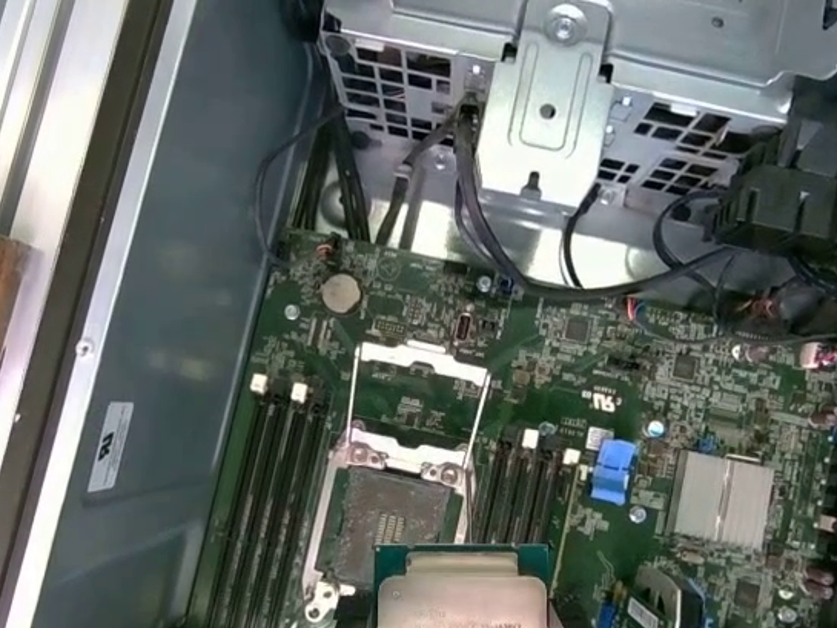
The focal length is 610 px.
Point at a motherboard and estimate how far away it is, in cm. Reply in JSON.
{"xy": [426, 403], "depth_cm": 31.2}
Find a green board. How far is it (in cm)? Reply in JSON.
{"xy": [576, 375], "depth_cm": 31.3}
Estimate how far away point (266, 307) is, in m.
0.318
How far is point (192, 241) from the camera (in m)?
0.224
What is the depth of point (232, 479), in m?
0.310
